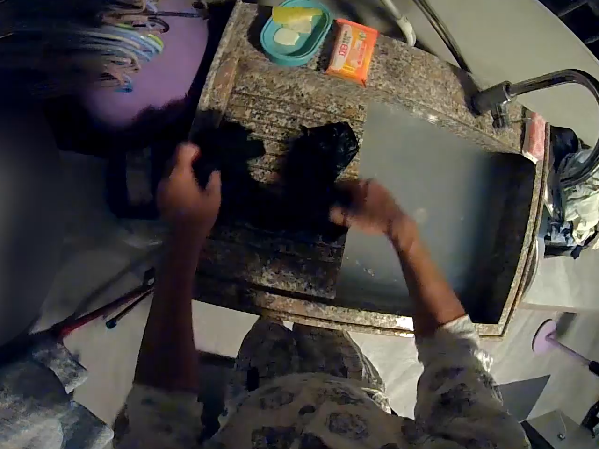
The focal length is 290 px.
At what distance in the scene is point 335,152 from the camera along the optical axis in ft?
1.907

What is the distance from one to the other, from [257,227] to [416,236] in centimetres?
29.7

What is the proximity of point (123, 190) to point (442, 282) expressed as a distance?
2.148 ft

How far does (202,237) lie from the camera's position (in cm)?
35.2

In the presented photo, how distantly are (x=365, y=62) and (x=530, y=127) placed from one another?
0.456 m

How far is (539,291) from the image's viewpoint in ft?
3.401

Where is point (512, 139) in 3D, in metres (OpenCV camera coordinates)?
(0.505, -0.200, 0.526)

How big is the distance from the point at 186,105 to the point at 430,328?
0.599m

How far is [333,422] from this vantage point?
261mm

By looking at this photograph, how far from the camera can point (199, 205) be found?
1.135 feet

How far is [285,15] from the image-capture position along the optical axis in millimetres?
450

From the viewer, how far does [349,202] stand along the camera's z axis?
1.477ft

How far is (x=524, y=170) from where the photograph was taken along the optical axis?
2.068 feet

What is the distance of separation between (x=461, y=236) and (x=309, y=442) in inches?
25.79

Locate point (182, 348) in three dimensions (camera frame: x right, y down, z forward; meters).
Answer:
(-0.151, 0.160, 0.325)

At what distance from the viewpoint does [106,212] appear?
0.563 meters

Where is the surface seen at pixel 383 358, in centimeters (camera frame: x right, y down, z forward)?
(50.2, 80.6, 154.7)

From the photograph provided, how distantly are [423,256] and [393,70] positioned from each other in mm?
368
